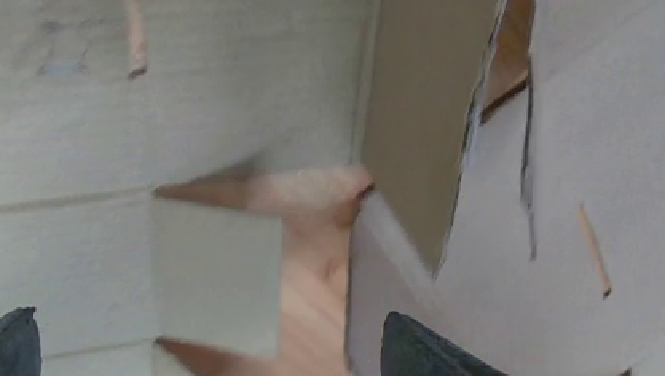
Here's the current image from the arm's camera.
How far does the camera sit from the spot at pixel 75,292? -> approximately 20.9 centimetres
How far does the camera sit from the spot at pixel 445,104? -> approximately 16.3 centimetres
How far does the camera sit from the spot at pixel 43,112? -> approximately 17.6 centimetres
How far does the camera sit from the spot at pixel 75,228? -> approximately 19.7 centimetres
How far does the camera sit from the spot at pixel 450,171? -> approximately 16.3 centimetres
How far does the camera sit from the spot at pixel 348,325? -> approximately 25.9 centimetres
